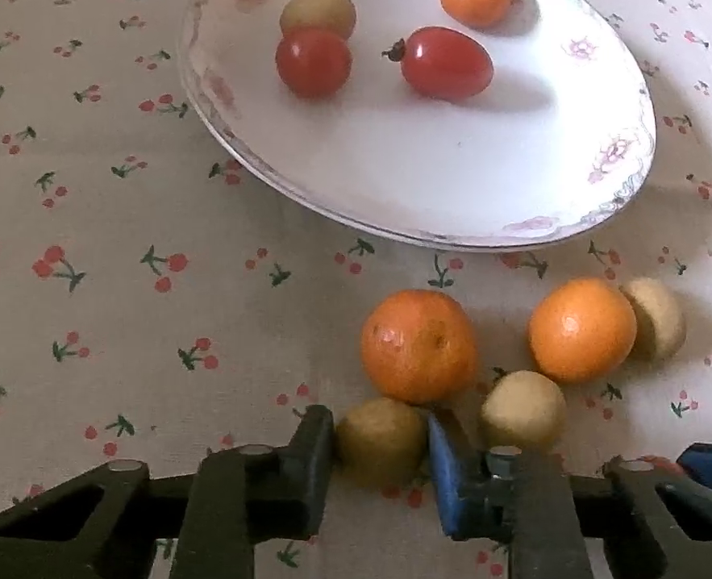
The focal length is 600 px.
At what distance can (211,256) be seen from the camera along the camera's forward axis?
19.5 cm

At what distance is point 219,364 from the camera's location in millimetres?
179

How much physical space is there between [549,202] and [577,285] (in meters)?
0.043

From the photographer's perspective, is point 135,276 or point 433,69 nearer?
point 135,276

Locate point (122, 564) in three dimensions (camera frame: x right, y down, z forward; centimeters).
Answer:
(-3.4, 3.9, 7.6)

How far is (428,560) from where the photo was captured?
0.533ft

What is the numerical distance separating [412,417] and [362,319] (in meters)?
0.050

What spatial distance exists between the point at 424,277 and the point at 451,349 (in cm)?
4.5

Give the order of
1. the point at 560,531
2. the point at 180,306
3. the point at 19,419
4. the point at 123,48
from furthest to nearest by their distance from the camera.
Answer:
1. the point at 123,48
2. the point at 180,306
3. the point at 19,419
4. the point at 560,531

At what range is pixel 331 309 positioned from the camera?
194 millimetres

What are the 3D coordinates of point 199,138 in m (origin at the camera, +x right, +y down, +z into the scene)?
(-0.059, -0.056, 0.215)

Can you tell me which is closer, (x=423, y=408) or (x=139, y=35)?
(x=423, y=408)

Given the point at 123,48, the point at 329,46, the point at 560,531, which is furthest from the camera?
the point at 123,48

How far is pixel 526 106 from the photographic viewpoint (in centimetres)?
24.1

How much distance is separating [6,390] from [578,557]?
0.166 meters

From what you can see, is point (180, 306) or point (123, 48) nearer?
point (180, 306)

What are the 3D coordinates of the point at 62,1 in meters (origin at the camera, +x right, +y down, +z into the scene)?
(-0.144, -0.138, 0.243)

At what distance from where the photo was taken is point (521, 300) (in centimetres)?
20.5

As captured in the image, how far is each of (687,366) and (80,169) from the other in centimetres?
23.8

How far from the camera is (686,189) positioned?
0.802 feet

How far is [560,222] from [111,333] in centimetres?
14.7

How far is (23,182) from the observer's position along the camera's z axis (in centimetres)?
19.4

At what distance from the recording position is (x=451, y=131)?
0.228 metres
